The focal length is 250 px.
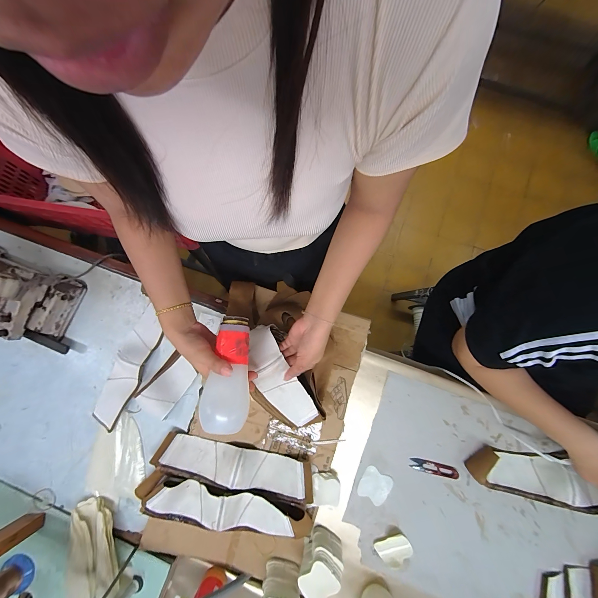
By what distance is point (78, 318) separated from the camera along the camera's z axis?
24.03 inches

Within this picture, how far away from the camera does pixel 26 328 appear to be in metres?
0.558

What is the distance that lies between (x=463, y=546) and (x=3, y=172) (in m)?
1.489

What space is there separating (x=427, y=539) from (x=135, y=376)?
72.5cm

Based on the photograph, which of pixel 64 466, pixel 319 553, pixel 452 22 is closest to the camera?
pixel 452 22

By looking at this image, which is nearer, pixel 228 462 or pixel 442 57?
pixel 442 57

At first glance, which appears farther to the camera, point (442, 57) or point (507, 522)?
point (507, 522)

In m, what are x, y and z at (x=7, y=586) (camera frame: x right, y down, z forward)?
(-0.560, 0.551, 0.488)

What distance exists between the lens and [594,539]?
0.525m

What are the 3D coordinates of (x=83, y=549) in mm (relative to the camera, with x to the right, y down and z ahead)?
(-431, 501, 510)

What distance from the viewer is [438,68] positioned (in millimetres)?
148

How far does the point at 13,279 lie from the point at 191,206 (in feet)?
1.712

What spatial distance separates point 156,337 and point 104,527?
14.80 inches

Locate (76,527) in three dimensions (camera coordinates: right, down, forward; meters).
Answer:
(-0.449, 0.461, 0.513)

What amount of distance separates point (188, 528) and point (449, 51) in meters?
0.804

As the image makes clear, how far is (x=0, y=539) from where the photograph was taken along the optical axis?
467 millimetres

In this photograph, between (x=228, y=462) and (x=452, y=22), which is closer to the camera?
(x=452, y=22)

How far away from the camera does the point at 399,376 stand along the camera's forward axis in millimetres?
594

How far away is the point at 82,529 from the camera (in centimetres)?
51.4

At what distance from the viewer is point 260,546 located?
1.775ft

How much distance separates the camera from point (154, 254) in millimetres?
393

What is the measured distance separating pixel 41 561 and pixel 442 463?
864mm

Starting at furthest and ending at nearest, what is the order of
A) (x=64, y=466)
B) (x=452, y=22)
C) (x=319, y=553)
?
(x=64, y=466) > (x=319, y=553) > (x=452, y=22)
